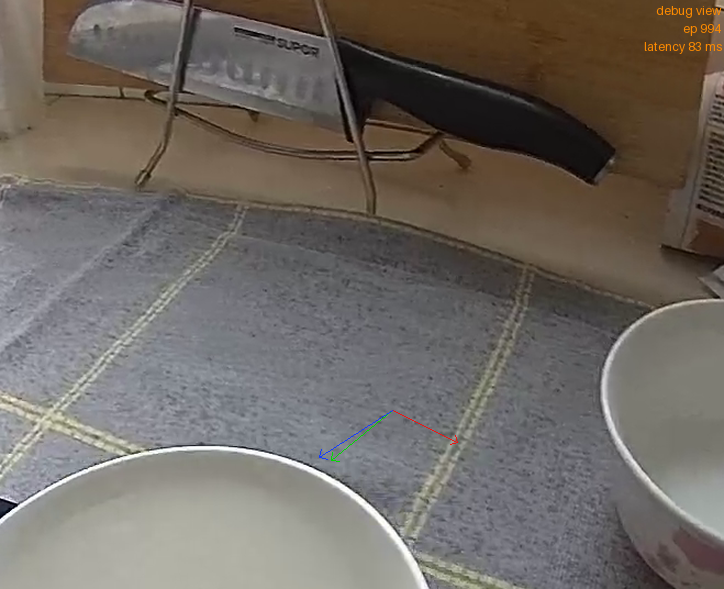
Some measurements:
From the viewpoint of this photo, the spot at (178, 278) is 37.7 centimeters away.
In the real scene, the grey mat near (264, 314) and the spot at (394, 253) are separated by 6.8 centimeters, point to point.
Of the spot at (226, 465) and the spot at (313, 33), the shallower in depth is the spot at (226, 465).
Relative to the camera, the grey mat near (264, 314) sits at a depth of 35.2 centimeters.
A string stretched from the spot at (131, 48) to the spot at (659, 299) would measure 29.7 centimeters.
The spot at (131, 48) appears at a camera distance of 42.2 centimeters.
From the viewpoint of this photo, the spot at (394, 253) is 37.7 centimeters away.
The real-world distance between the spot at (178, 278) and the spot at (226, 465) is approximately 22.9 centimeters.
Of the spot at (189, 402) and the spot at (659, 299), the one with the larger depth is the spot at (659, 299).
